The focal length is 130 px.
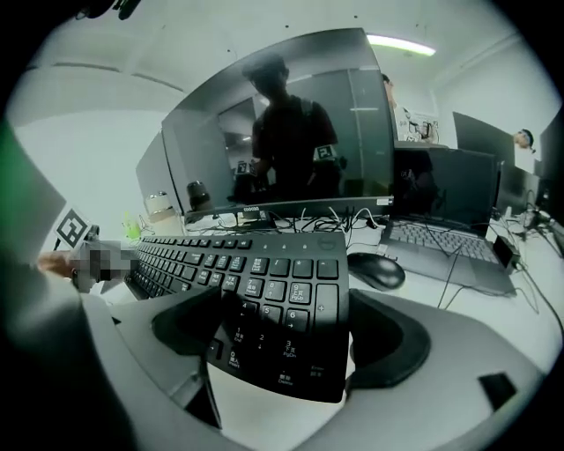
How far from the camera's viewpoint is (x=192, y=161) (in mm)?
351

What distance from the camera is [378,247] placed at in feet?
0.806

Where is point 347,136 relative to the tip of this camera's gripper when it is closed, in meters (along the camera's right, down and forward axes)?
(0.127, -0.221, 0.105)

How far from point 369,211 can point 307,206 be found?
23.2 cm

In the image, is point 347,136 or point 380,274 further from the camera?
point 347,136

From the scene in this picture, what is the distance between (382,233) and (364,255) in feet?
0.499

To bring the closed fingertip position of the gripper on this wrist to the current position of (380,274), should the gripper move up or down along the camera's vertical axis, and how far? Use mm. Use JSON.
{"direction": "down", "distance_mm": 25}

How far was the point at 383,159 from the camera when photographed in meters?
0.219

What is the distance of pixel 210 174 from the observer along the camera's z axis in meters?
0.351

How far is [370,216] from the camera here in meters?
0.359

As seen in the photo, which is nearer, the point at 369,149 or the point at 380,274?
the point at 380,274

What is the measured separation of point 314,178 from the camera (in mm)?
254

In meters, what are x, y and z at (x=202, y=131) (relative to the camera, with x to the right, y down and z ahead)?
(-0.240, -0.271, 0.305)

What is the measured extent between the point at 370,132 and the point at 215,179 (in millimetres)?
401

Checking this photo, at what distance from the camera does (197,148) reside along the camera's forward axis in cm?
32.9

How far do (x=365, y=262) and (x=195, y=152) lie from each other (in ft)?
1.711

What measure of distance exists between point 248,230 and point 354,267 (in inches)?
13.75

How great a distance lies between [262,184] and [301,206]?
0.340 ft

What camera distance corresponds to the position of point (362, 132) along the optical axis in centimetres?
20.7

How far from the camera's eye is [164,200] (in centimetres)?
32.4

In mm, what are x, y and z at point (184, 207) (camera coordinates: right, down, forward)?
(-376, -64, 431)

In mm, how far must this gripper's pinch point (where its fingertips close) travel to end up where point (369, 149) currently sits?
287

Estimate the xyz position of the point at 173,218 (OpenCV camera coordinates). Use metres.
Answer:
(-0.361, -0.021, 0.358)
